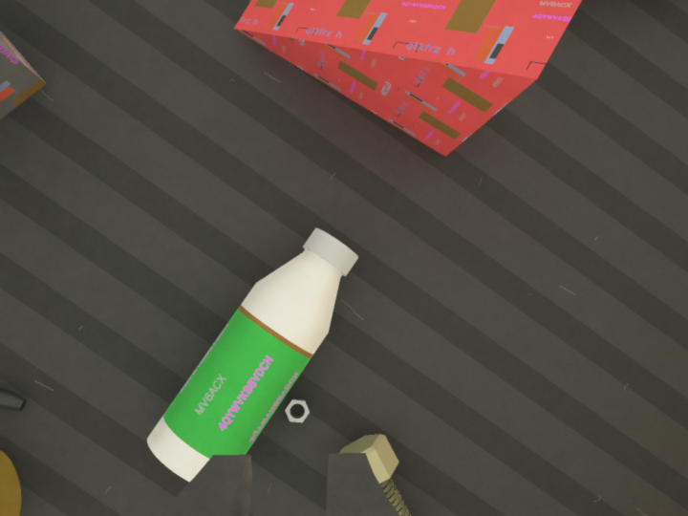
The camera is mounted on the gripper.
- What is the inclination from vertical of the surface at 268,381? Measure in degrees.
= 62
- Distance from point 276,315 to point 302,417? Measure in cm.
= 7.6
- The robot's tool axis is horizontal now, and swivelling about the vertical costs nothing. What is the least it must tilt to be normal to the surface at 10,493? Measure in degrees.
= 0
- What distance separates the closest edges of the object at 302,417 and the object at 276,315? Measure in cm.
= 1.1
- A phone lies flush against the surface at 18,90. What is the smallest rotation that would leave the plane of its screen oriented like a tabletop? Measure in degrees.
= 90
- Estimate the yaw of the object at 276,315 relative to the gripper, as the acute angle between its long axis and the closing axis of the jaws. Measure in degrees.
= 55
